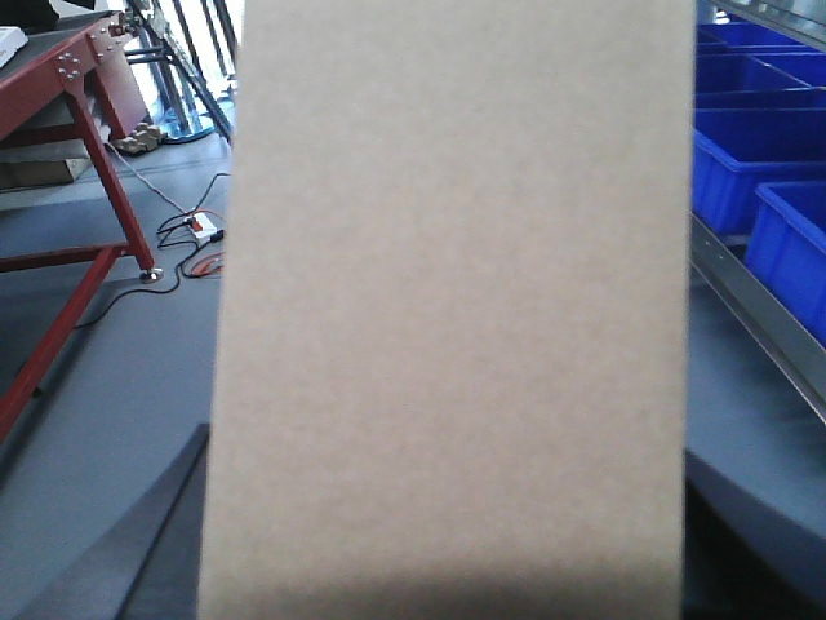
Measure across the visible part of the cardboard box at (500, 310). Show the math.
Physical size ≈ 5.4 cm
Endpoints: (221, 304), (687, 315)
Size in the image = √((687 - 221)² + (315 - 304)²) = 466 px
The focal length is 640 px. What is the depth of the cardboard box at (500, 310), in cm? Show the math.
Distance = focal length × physical size / size in the image = 640 × 5.4 / 466 = 7.4 cm
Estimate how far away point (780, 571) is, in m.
0.067
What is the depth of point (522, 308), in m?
0.073
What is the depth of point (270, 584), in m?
0.072
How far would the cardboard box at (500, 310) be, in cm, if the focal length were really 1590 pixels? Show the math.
Distance = focal length × physical size / size in the image = 1590 × 5.4 / 466 = 18.4 cm
